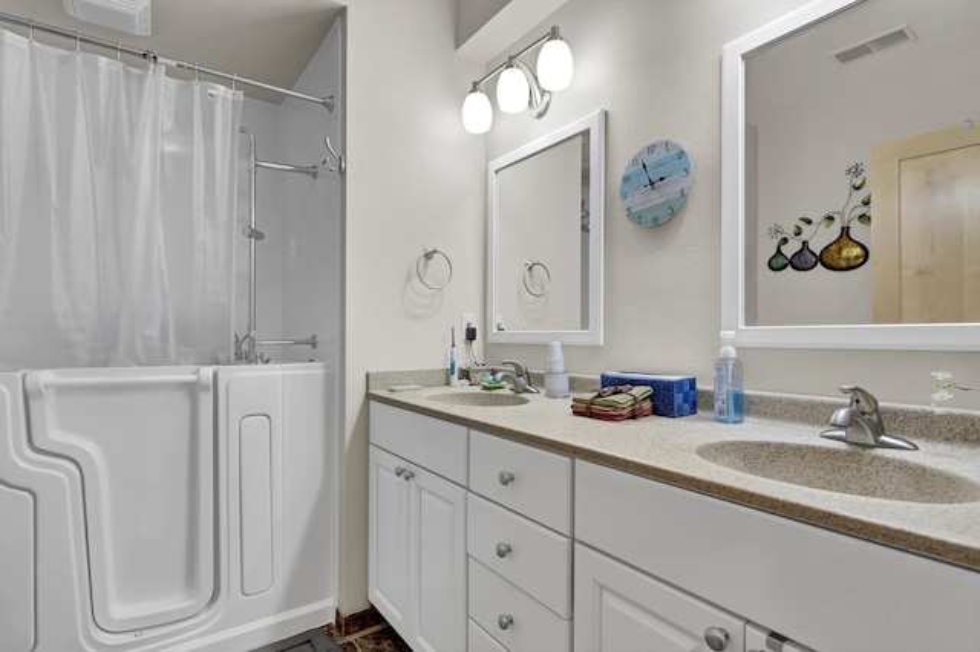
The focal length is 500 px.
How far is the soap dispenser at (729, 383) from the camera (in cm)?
122.5
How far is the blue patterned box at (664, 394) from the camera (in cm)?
133.2
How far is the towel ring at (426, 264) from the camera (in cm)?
205.3
